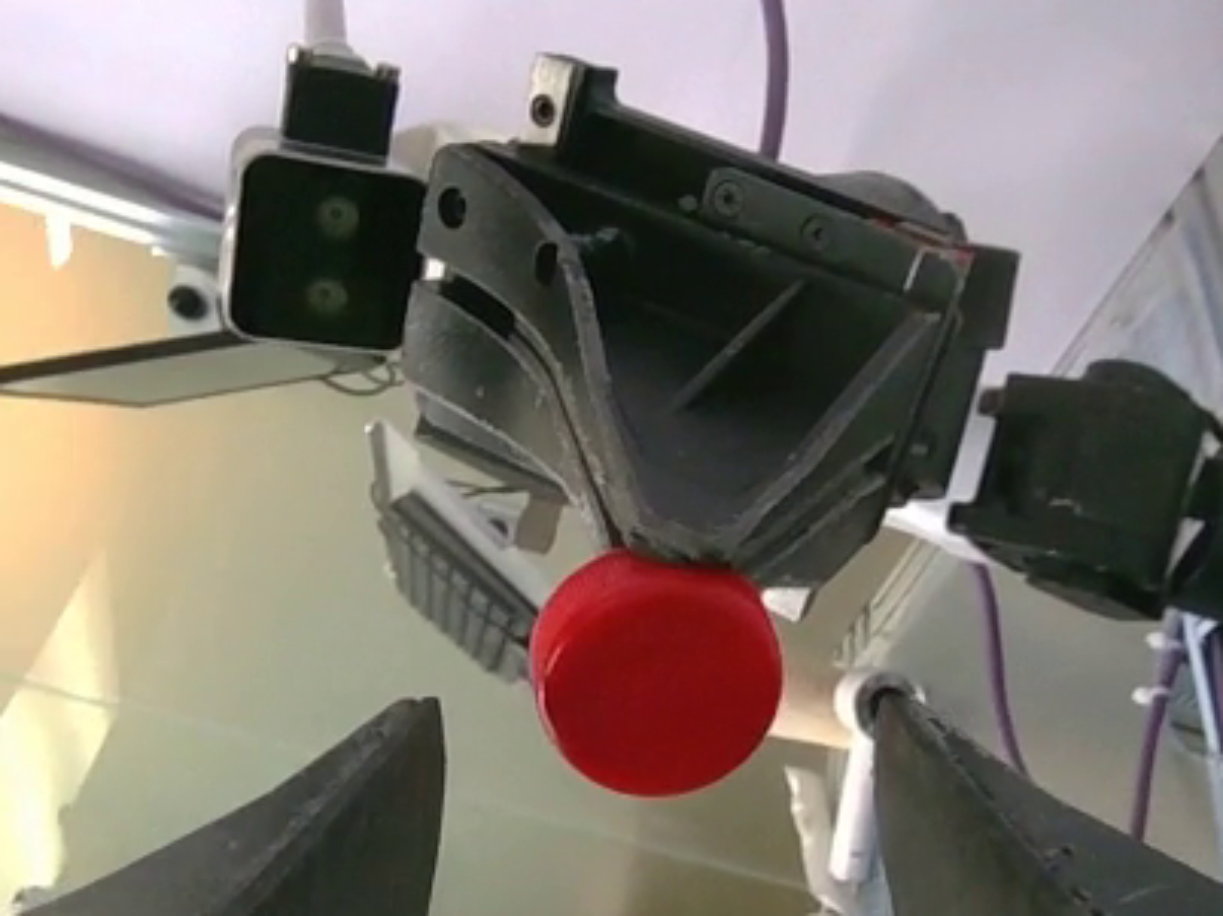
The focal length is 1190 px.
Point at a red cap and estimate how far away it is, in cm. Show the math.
Location: (658, 661)
Edges: (529, 654), (778, 701)
Apparent size = sqrt((778 - 529)^2 + (701 - 654)^2) = 253 px
Physical size ≈ 3.3 cm
Depth = focal length * physical size / apparent size = 1190 * 3.3 / 253 = 15.5 cm
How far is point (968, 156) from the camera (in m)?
0.70
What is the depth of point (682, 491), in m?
0.16
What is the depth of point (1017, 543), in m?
0.44
